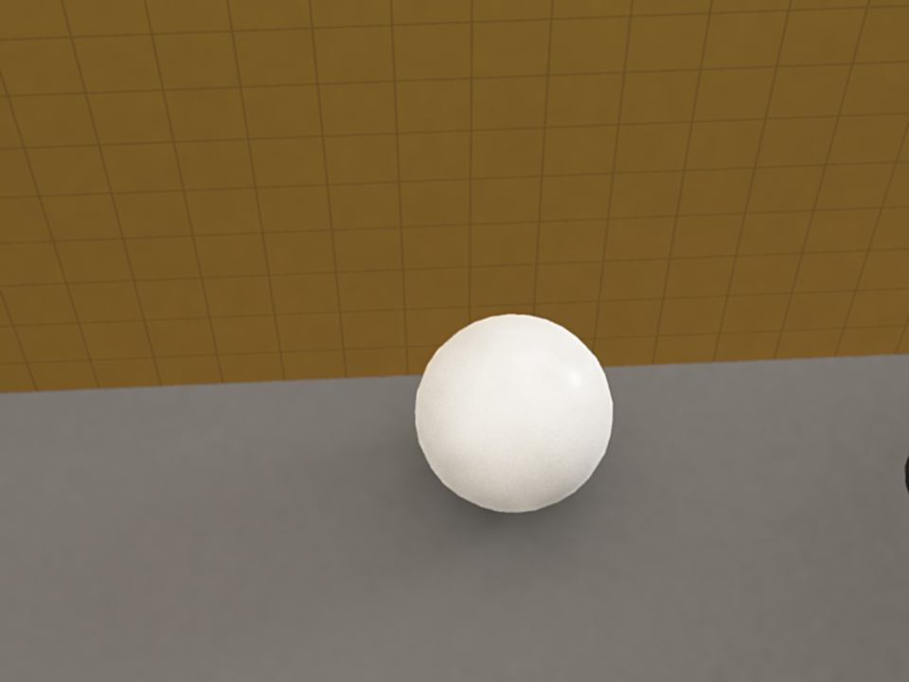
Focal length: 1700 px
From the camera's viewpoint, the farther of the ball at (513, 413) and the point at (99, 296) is the point at (99, 296).
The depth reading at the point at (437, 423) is fifty-one centimetres.
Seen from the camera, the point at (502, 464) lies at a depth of fifty centimetres.
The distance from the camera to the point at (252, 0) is ninety-one centimetres.
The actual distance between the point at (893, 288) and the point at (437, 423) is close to seventy-one centimetres.
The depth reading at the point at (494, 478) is fifty-one centimetres.
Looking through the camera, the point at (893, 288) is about one hundred fifteen centimetres away.
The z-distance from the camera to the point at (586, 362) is fifty-two centimetres.
